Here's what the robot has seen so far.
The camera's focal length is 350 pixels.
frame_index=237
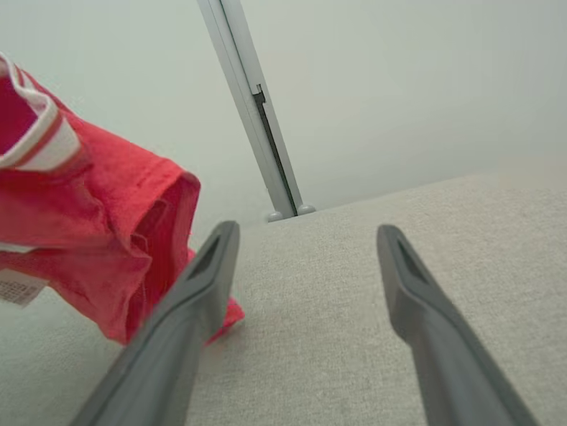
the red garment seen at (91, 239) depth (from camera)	0.172 m
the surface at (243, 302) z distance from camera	0.317 m
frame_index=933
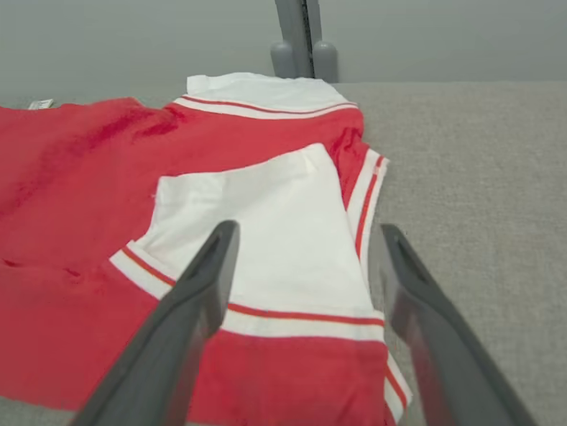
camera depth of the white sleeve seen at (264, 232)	0.212 m
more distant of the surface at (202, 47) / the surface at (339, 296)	the surface at (202, 47)
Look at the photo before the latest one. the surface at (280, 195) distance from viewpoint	0.758 m
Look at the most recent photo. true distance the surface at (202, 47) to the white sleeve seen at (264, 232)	0.508 m
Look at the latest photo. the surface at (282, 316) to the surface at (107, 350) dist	0.095 m
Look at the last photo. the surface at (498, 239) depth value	0.191 m
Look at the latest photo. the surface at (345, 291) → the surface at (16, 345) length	0.184 m
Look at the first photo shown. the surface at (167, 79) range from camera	0.676 m
